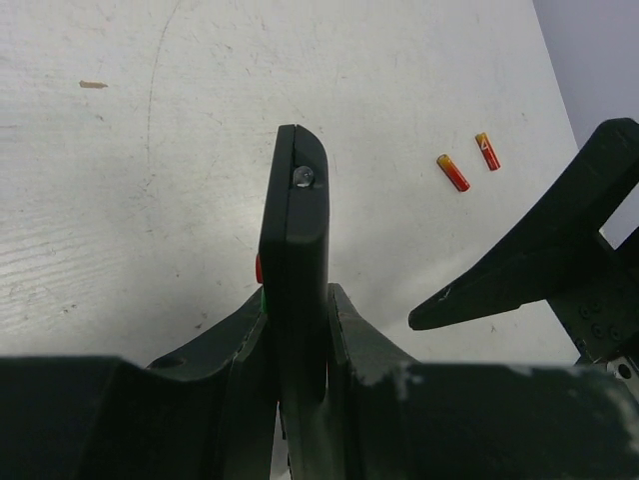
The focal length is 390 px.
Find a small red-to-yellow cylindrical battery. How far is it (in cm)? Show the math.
Pixel: (444, 162)
Edge pixels: (440, 156), (466, 190)
Size in the image = √((466 − 440)² + (190 − 156)²) = 43 px
True size ≈ 4.3 cm
Depth = focal length × true size ÷ size in the image = 390 × 4.3 ÷ 43 = 39.0 cm
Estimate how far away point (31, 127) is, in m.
0.174
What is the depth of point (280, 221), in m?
0.080
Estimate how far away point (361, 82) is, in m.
0.325
